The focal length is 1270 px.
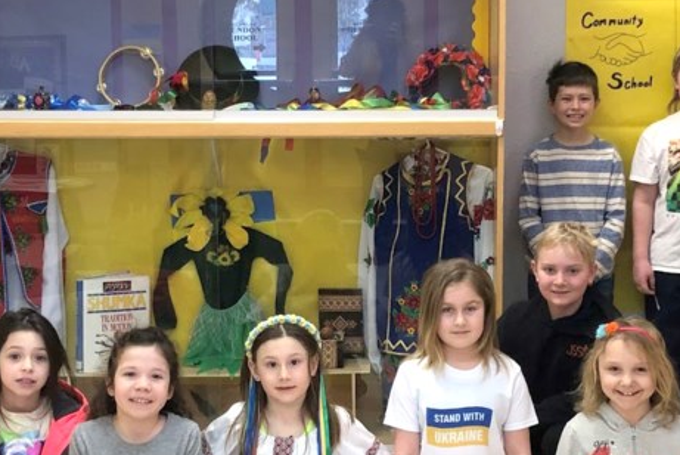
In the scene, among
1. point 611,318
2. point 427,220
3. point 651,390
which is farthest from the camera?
point 427,220

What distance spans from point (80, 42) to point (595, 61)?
180cm

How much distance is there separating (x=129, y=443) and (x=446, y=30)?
6.53 ft

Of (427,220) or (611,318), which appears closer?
(611,318)

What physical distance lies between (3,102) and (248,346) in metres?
1.62

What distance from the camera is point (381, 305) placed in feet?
14.4

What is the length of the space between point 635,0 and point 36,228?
7.31 ft

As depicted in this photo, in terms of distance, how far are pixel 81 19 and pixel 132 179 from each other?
0.57 meters

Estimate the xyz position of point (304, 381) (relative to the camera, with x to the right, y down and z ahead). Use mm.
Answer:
(-84, 367, 3028)

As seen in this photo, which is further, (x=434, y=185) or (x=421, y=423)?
(x=434, y=185)

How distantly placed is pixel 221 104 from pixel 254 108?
115 mm

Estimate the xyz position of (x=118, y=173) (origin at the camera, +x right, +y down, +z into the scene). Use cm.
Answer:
(-77, -19, 443)

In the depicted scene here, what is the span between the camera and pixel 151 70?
438cm

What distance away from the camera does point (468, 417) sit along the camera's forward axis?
313 cm

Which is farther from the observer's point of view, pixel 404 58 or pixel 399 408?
pixel 404 58

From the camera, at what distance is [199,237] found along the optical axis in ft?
14.6

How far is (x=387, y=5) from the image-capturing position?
14.3ft

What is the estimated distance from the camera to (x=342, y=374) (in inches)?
171

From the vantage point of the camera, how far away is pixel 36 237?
14.5 feet

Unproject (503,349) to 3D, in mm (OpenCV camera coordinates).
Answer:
(474, 352, 3674)

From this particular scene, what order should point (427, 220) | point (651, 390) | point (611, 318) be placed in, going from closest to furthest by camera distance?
point (651, 390) < point (611, 318) < point (427, 220)

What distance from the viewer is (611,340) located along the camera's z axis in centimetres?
302

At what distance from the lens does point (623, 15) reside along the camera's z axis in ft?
14.6
